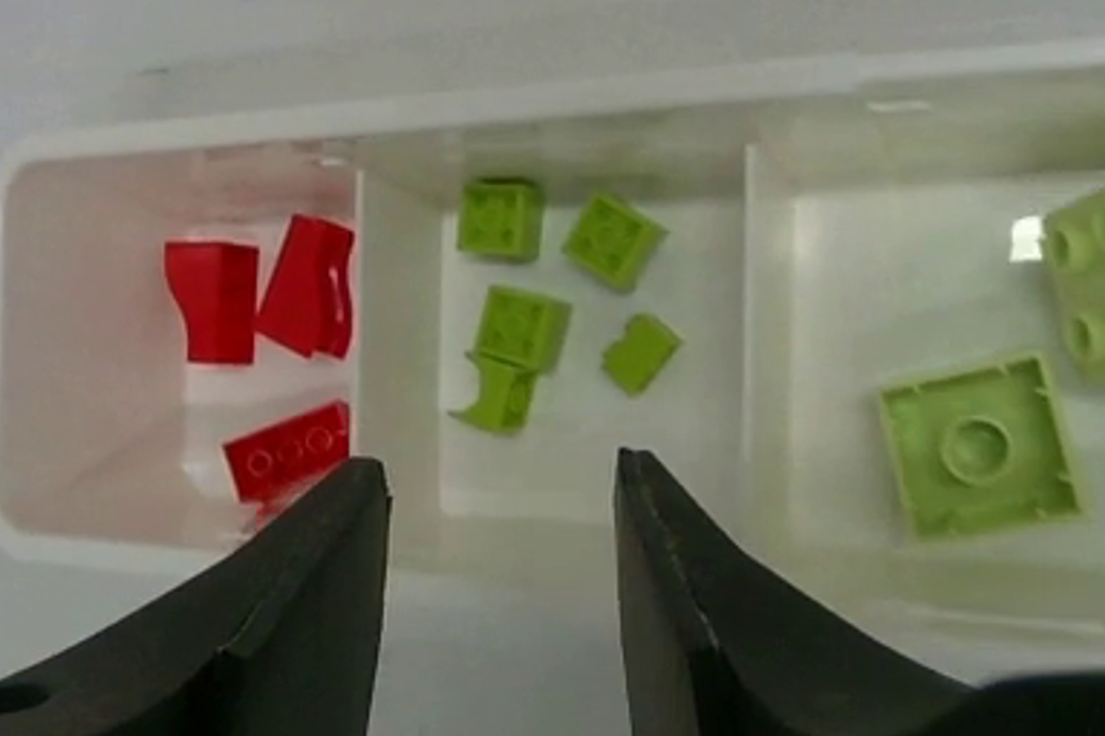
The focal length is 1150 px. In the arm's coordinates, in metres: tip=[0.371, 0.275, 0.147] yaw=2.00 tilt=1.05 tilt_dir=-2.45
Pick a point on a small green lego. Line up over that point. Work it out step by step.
Small green lego: at (613, 238)
Spot straight below the gripper: (734, 469)
Gap right in the image ≈ -0.022 m
Gap up in the image ≈ 0.051 m
Image right, in the arm's axes = (cos(yaw), sin(yaw)) = (cos(2.00), sin(2.00)) = (-0.416, 0.909)
Image up, in the arm's axes = (-sin(yaw), cos(yaw)) = (-0.909, -0.416)
Move = gap right * image right + gap up * image up = -0.022 * (-0.416, 0.909) + 0.051 * (-0.909, -0.416) = (-0.037, -0.041) m
New position = tip + move = (0.371, 0.275) + (-0.037, -0.041) = (0.334, 0.234) m
Distance to move = sqrt((-0.037)^2 + (-0.041)^2) = 0.055 m
Lined up before the move (within 0.02 m)? 0.055 >= 0.02, so no
